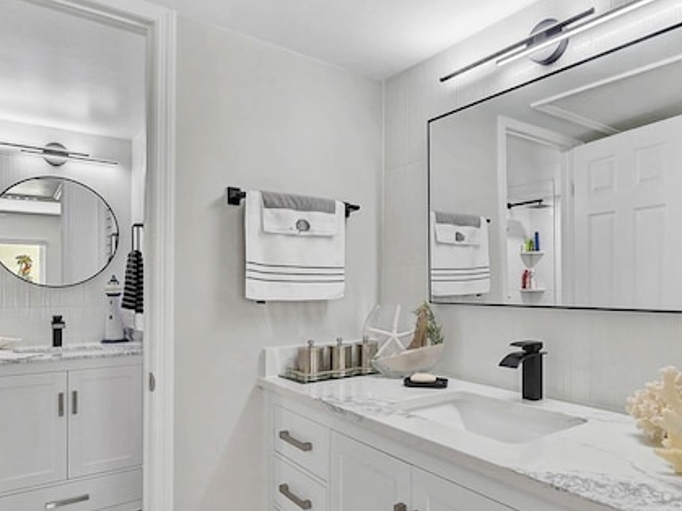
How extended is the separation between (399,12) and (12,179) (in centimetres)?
252

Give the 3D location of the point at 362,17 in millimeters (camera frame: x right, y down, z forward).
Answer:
(77, -799, 1803)

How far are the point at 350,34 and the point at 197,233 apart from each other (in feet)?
2.94

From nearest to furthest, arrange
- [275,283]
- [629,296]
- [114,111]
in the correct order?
[629,296], [275,283], [114,111]

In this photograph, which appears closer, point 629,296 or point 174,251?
point 629,296

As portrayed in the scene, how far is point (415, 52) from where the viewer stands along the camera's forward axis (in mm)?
2042

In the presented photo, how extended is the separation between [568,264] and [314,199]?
0.95 metres

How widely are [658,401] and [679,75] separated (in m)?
0.81

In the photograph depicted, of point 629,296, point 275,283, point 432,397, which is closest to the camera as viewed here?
point 629,296

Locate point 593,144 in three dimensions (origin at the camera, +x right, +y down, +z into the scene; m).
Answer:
(0.72, -0.32, 1.44)

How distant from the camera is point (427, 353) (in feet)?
6.05

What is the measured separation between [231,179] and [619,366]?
141cm

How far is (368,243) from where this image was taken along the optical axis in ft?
7.37

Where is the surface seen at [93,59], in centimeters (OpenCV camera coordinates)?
(-107, -85, 242)

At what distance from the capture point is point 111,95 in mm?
2830

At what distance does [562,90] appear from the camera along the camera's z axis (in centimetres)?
154

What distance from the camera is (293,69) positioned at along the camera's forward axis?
82.5 inches

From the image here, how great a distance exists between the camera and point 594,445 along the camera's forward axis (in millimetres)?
1064

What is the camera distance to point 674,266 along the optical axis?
1235 mm

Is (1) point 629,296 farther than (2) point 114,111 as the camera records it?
No

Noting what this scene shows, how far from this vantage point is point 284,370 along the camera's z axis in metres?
1.96

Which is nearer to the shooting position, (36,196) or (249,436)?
(249,436)

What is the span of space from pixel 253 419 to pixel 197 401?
22 centimetres
